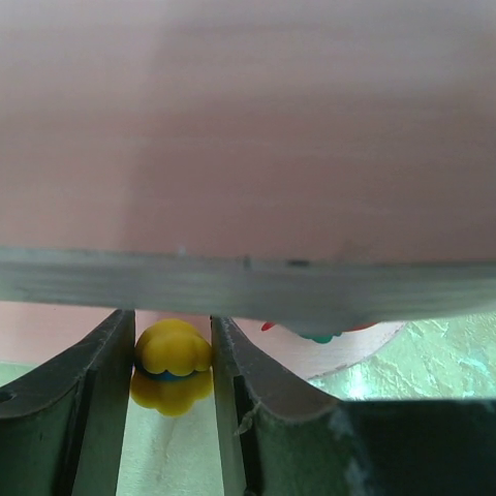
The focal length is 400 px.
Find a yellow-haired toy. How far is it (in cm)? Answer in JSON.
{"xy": [173, 377], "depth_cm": 12.8}
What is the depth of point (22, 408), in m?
0.063
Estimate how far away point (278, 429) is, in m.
0.042
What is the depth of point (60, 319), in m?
0.198
